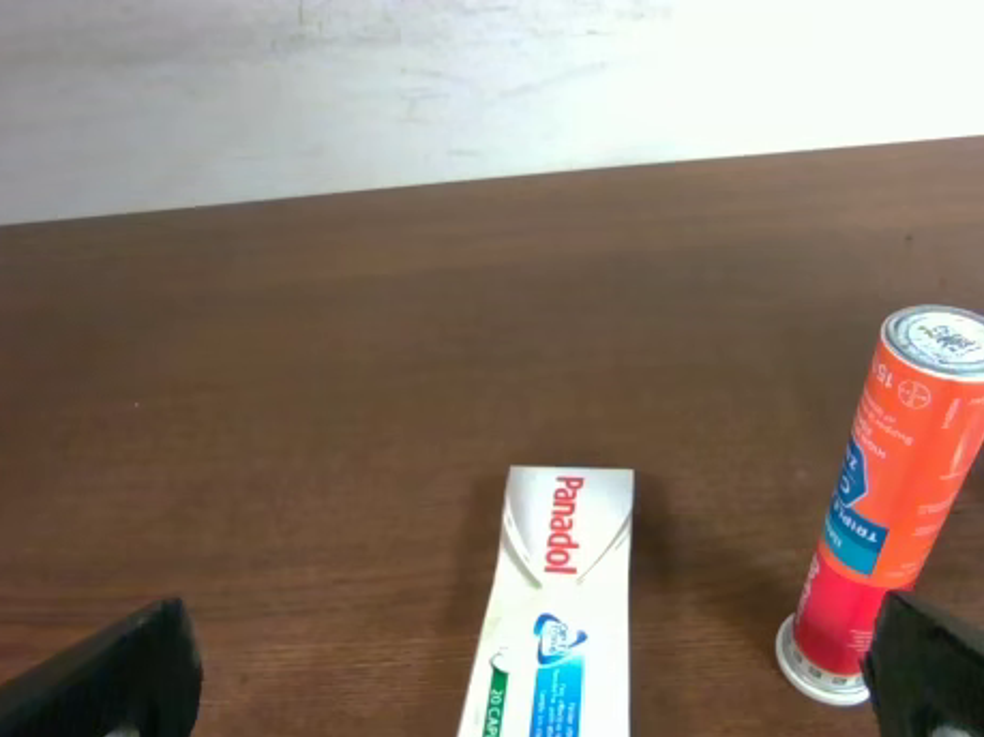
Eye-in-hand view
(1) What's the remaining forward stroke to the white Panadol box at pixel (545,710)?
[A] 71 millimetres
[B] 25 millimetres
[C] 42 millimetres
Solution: [A]
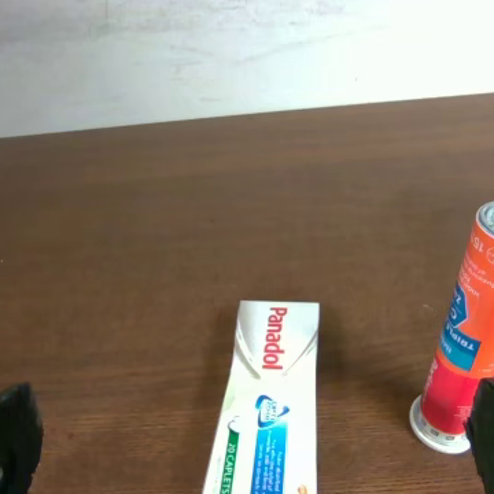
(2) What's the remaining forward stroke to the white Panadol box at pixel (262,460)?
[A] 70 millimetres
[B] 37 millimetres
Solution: [A]
